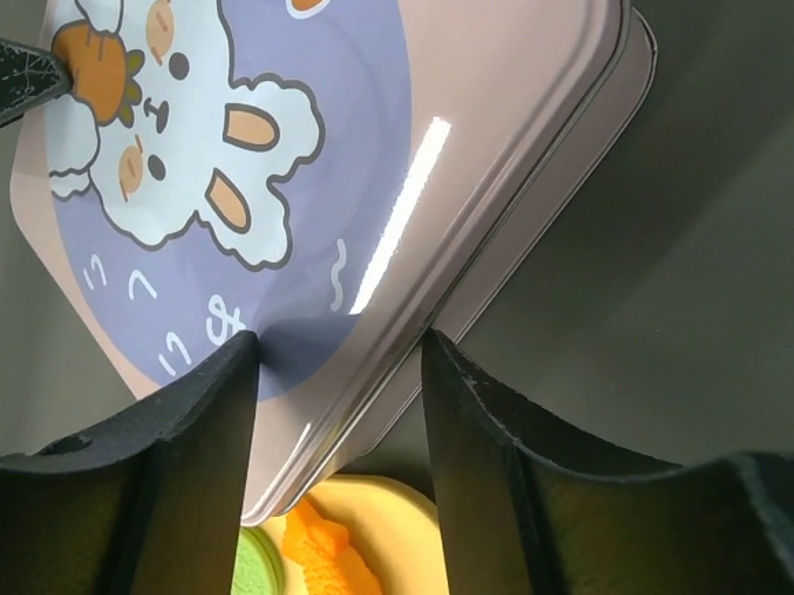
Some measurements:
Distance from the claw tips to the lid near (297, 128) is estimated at 5.9 centimeters.
